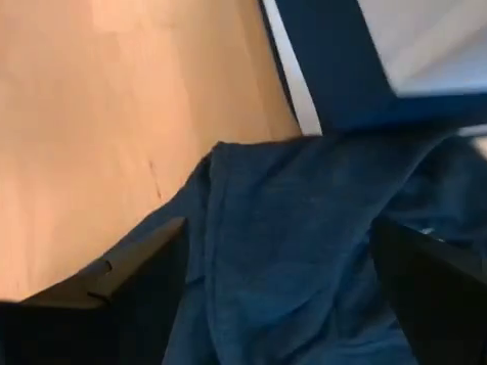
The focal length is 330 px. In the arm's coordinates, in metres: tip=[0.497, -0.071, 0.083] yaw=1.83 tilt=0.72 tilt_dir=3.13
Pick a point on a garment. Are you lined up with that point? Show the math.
Garment: pixel (280, 252)
Where the gripper would land if lowered straight down: (252, 251)
Gap right in the image ≈ 0.012 m
Gap up in the image ≈ 0.000 m
Image right, in the arm's axes = (cos(yaw), sin(yaw)) = (cos(1.83), sin(1.83)) = (-0.256, 0.967)
Image up, in the arm's axes = (-sin(yaw), cos(yaw)) = (-0.967, -0.256)
Move = gap right · image right + gap up · image up = 0.012 · (-0.256, 0.967) + 0.000 · (-0.967, -0.256) = (-0.003, 0.012) m
New position = tip + move = (0.497, -0.071) + (-0.003, 0.012) = (0.494, -0.059) m
Length of the move = √((-0.003)² + 0.012²) = 0.012 m
Lined up (within 0.02 m)? 0.012 < 0.02, so yes
